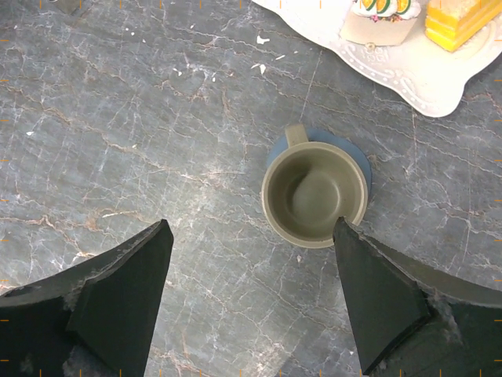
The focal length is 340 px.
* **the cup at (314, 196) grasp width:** 65 mm.
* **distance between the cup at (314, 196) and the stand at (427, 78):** 122 mm.
